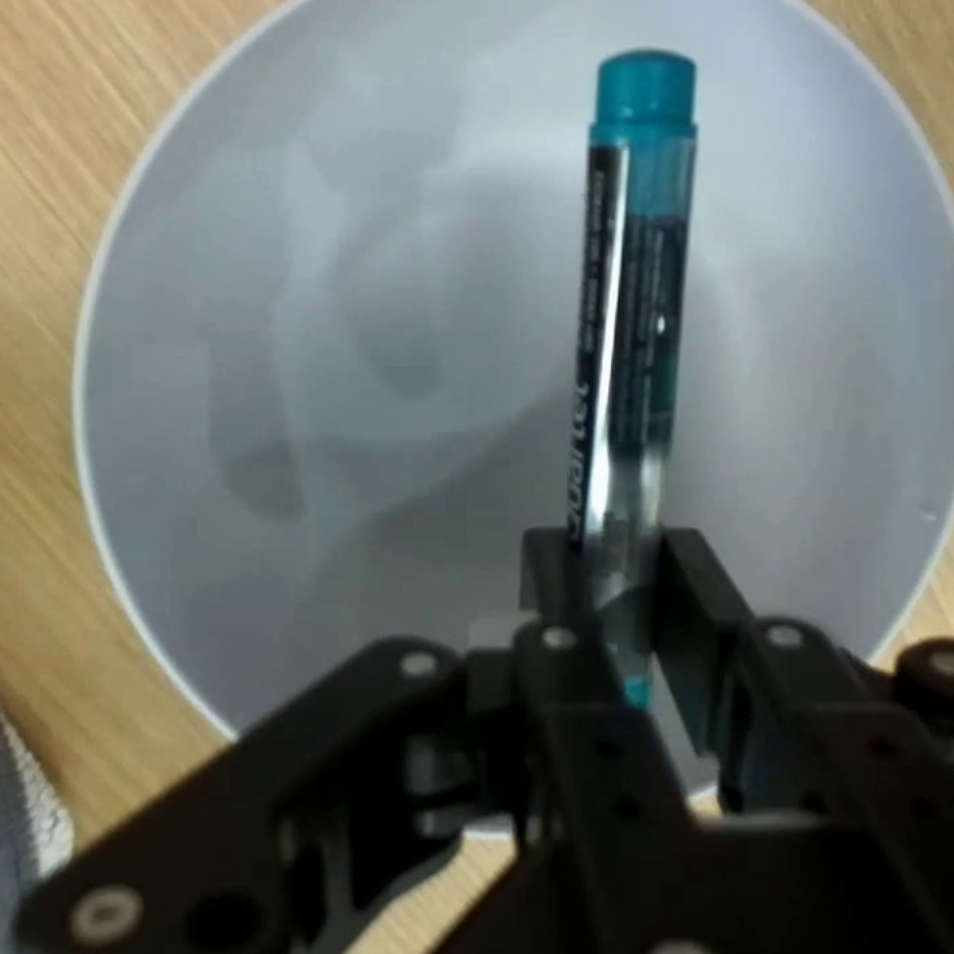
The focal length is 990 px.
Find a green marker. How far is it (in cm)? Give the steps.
Position in the image: (631, 310)
Opposite edges: (575, 373), (677, 381)
Size in pixels = sqrt((677 - 575)**2 + (381 - 373)**2) = 102 px
Real size ~ 1.5 cm
Distance = focal length * real size / size in pixels = 990 * 1.5 / 102 = 14.6 cm
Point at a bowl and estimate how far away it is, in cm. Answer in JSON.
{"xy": [209, 310], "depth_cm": 20.1}
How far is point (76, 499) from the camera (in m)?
0.240
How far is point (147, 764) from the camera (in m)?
0.256
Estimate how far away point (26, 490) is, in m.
0.238
